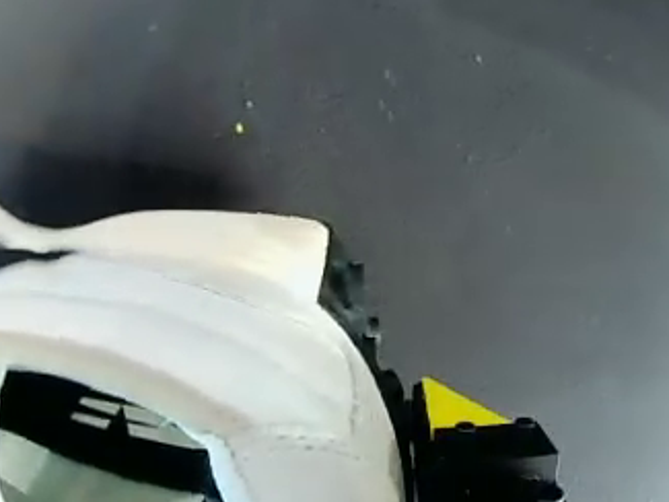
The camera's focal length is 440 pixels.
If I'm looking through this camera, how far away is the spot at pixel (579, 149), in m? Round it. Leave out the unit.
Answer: 0.15
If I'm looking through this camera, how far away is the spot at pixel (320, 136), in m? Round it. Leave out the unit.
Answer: 0.16
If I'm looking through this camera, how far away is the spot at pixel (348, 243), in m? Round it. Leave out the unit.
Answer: 0.16
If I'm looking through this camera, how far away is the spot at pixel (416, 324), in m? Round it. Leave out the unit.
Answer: 0.16
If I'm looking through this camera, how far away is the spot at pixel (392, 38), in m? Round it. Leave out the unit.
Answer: 0.15
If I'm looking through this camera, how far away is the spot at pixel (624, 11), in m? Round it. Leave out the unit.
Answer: 0.14
